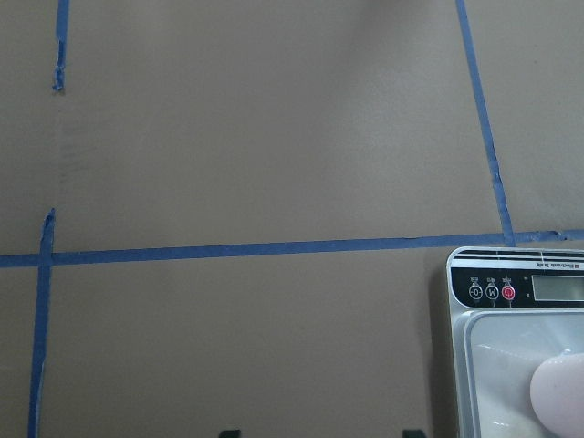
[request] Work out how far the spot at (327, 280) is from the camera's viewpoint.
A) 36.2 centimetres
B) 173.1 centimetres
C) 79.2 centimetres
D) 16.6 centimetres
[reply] A
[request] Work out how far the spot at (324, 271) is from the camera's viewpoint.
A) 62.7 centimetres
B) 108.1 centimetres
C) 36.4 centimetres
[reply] C
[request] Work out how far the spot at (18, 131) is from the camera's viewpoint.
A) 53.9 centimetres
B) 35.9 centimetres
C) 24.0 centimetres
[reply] B
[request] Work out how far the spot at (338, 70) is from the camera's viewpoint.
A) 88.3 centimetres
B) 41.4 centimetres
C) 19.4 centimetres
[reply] B
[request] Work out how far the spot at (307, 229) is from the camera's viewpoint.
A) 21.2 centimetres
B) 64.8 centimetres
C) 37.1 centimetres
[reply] C
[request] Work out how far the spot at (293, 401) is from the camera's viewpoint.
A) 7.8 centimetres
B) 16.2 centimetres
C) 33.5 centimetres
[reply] C
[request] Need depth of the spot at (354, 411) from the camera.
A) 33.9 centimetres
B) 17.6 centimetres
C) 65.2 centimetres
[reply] A
